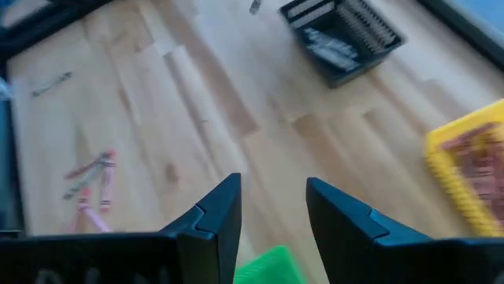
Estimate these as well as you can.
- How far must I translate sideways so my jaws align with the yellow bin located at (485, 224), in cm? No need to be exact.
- Right by 22 centimeters.
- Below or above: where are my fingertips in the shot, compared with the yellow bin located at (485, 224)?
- The fingertips appear above the yellow bin located at (485, 224) in the shot.
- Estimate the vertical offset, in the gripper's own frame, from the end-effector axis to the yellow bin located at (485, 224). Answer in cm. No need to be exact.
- The gripper should go 11 centimeters down.
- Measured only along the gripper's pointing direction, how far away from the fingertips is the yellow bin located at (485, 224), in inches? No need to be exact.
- ~5 inches.
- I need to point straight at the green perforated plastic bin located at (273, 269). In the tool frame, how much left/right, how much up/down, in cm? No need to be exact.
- Right by 1 centimeter; down by 20 centimeters.
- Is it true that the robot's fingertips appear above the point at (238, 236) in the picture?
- Yes.
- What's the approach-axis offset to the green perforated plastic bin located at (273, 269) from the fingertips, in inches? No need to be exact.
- ~6 inches.
